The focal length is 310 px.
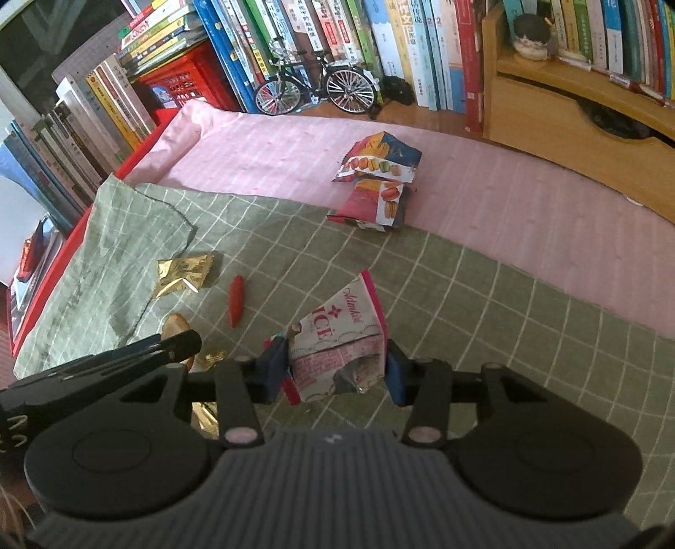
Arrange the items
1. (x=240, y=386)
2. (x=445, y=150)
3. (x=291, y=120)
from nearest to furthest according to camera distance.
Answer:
(x=240, y=386), (x=445, y=150), (x=291, y=120)

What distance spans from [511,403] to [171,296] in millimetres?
301

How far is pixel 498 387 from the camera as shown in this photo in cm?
7.2

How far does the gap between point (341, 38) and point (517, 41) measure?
200 mm

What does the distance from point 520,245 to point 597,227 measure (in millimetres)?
81

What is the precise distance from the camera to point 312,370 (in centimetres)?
13.4

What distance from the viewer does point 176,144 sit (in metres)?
0.419

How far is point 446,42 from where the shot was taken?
0.242 meters

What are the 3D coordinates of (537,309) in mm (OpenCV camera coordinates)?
(139, 27, 183)

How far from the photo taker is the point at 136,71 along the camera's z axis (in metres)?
0.411

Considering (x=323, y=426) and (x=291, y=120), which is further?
(x=291, y=120)

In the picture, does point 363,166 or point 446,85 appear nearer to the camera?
point 363,166

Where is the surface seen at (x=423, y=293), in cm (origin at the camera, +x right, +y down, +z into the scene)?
(6.2, 1.6, 21.6)

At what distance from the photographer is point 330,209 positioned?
0.277 metres

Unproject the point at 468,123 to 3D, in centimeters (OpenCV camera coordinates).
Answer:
(14.1, -15.6, 28.6)

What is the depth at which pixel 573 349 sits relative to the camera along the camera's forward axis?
0.529 ft

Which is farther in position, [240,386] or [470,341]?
[470,341]

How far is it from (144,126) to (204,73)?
21.5cm

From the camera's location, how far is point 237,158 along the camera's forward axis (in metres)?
0.374

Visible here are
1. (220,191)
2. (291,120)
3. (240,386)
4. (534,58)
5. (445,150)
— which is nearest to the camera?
(240,386)

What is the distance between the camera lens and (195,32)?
12.05 inches

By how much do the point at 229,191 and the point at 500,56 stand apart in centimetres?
31.4

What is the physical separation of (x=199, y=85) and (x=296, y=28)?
18.6 centimetres
